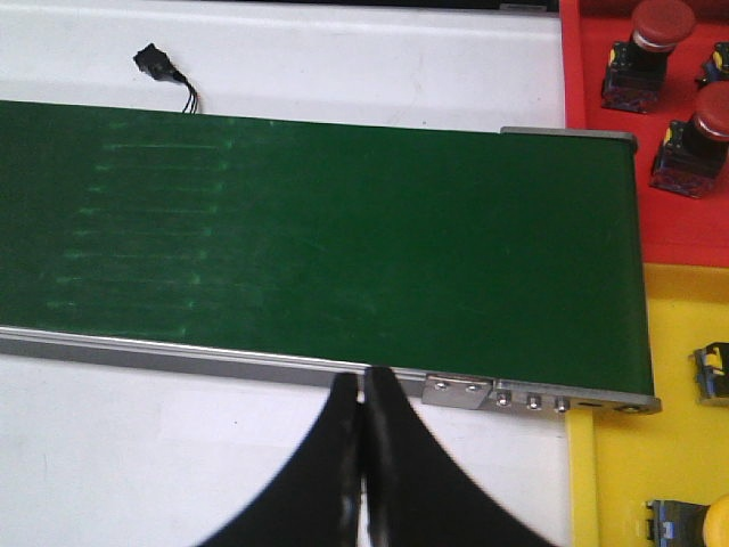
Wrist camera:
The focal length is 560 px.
gripper has to go right for the yellow tray @ <629, 460>?
A) Yes
B) No
A
On which side, left or right, of the fingers is the red tray @ <685, 230>?
A) left
B) right
B
Forward gap along the gripper's axis between gripper tips and the red button @ <664, 22>?
A) 29.1 centimeters
B) 42.7 centimeters
C) 62.9 centimeters
D) 19.8 centimeters
A
How far is it, along the gripper's heading, from the fingertips to the red tray @ <685, 230>?
A) 9.6 centimeters
B) 5.7 centimeters
C) 26.5 centimeters
D) 15.9 centimeters
C
